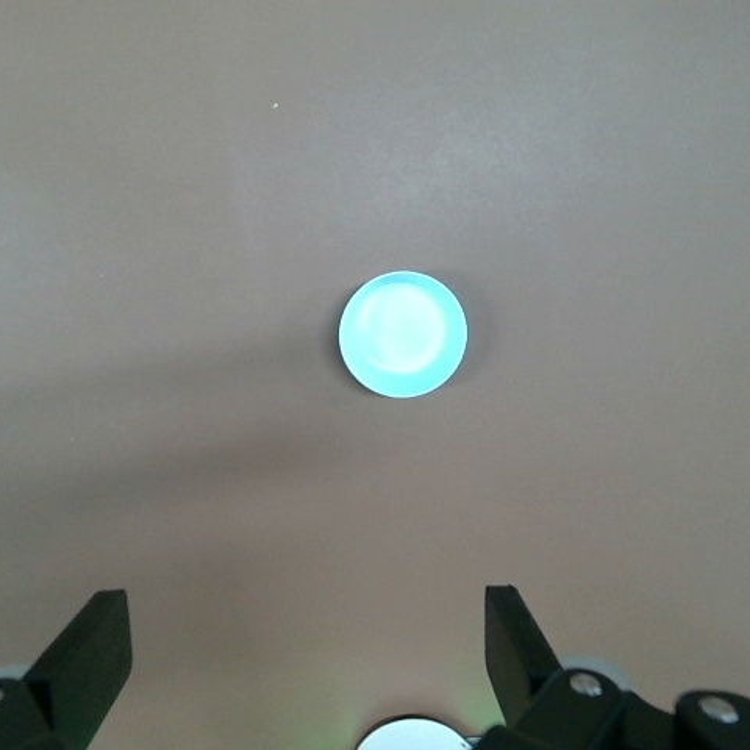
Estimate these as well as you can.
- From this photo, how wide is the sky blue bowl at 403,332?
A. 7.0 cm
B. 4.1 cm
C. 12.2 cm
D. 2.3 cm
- C. 12.2 cm
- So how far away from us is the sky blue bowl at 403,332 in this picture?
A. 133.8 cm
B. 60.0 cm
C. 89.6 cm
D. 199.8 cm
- B. 60.0 cm
